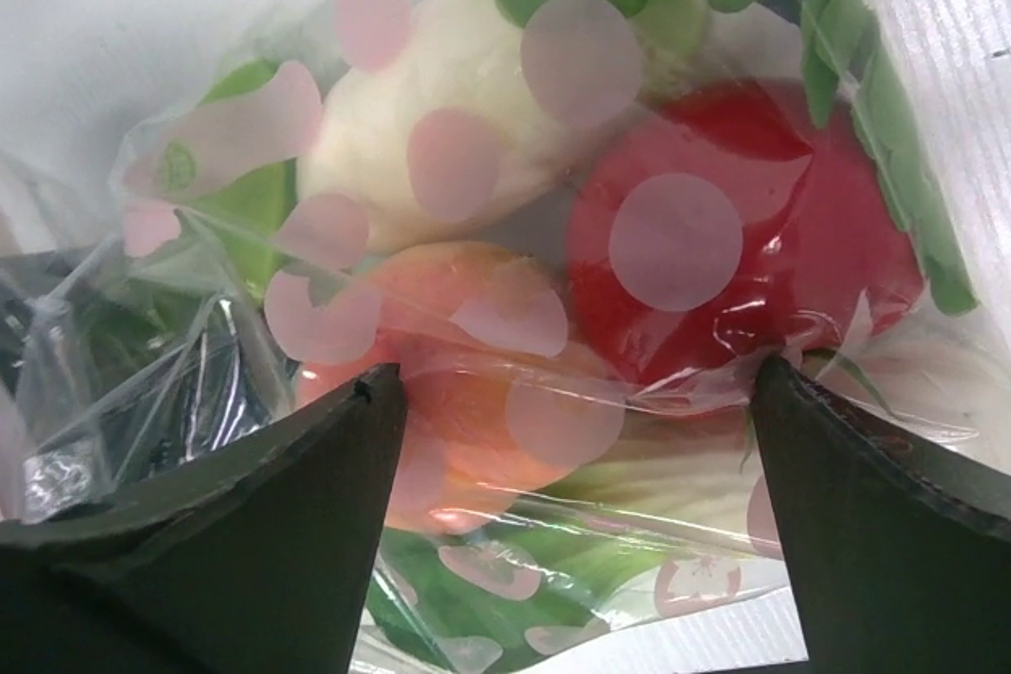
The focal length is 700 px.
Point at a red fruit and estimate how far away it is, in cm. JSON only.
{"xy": [734, 240], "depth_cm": 13.8}
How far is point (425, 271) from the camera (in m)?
0.15
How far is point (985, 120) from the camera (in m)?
0.18
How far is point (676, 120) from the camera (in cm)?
14.2
